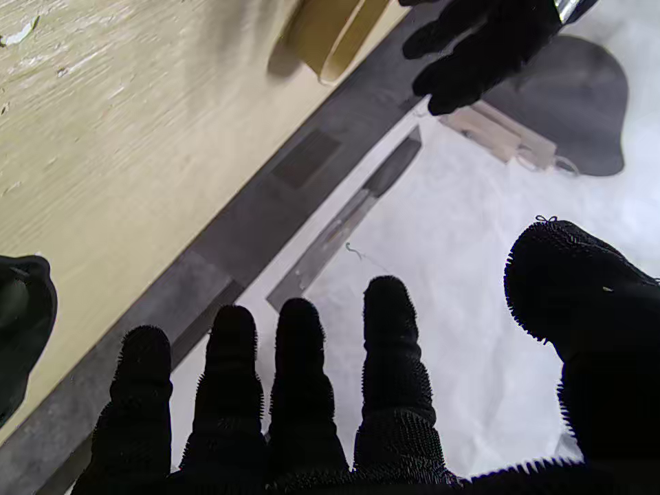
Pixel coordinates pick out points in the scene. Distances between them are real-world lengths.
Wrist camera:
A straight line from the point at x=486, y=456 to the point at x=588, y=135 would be 26.3 inches long.
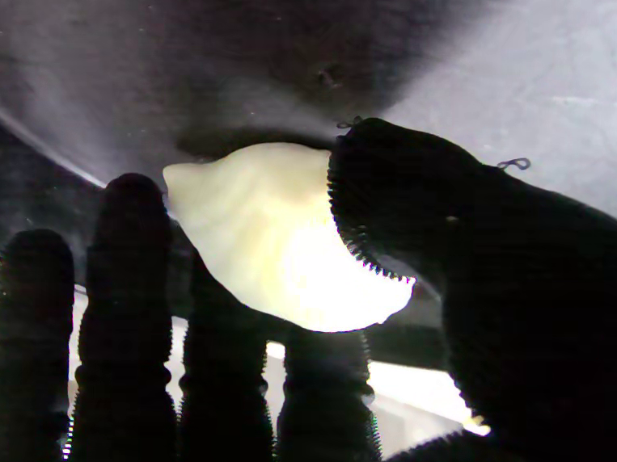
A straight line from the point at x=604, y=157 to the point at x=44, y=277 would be 4.8 inches long.
